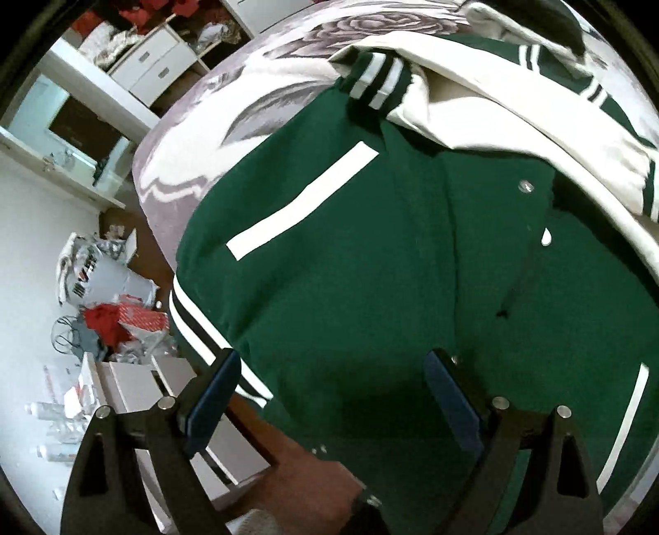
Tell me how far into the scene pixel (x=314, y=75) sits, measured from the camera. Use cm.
28.2cm
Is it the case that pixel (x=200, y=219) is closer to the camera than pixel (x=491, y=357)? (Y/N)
N
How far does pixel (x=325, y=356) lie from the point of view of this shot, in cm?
17.0cm
